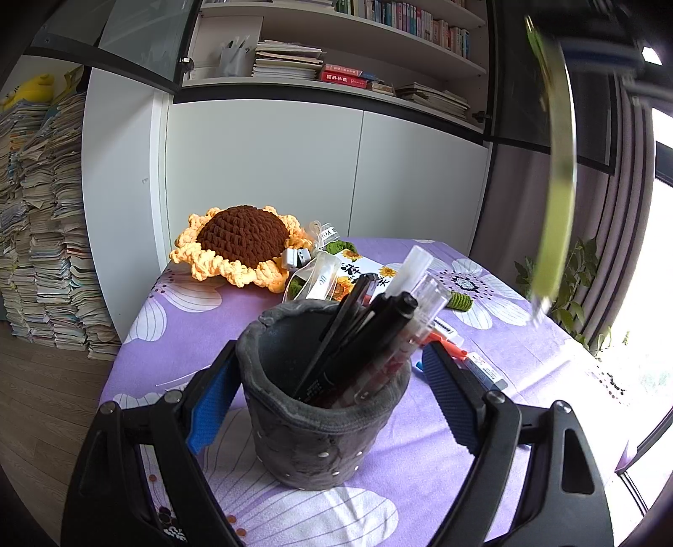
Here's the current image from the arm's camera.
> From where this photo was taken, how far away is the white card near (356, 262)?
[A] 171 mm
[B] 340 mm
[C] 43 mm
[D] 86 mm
[B]
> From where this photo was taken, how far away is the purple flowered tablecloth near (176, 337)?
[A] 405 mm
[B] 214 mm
[B]
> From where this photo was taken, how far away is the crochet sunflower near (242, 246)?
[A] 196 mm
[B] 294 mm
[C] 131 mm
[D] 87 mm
[B]
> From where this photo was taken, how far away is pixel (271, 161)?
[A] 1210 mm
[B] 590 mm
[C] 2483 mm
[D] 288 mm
[B]
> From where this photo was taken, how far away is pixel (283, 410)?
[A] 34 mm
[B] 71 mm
[B]
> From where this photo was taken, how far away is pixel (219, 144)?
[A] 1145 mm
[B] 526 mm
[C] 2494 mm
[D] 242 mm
[B]
